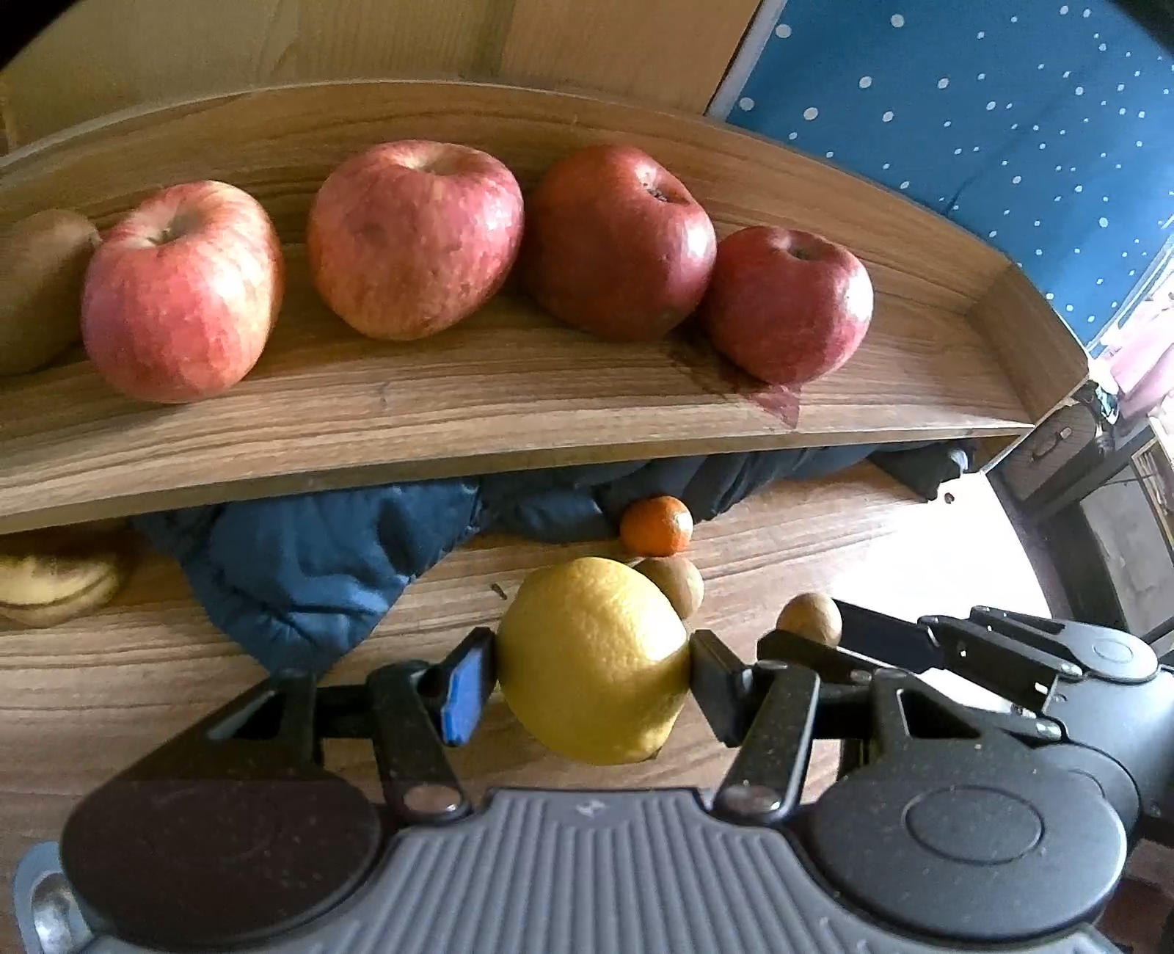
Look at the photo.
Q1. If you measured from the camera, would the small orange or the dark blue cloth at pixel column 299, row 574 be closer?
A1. The nearer one is the dark blue cloth.

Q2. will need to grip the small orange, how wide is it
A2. I'd estimate 2.9 centimetres.

